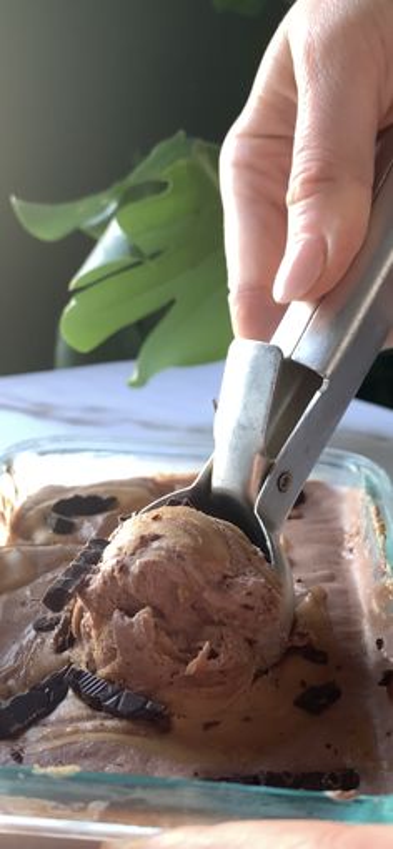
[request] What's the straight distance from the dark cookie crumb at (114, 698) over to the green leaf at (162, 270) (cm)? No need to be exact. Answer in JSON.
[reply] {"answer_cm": 28}
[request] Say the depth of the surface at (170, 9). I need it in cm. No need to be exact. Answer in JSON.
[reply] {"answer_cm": 85}
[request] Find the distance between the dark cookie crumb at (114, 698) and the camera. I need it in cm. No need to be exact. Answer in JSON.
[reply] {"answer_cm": 43}
